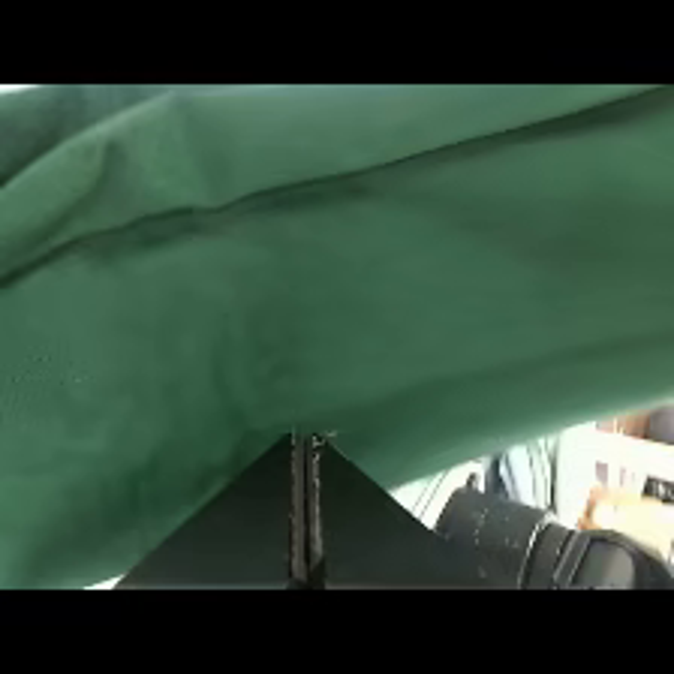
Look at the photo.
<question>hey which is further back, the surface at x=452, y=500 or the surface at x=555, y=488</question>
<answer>surface at x=555, y=488</answer>
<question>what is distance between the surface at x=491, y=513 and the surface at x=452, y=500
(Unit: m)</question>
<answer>0.032</answer>
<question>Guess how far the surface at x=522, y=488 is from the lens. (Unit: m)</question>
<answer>0.609</answer>
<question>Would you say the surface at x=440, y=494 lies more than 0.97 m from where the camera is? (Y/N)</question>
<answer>N.</answer>
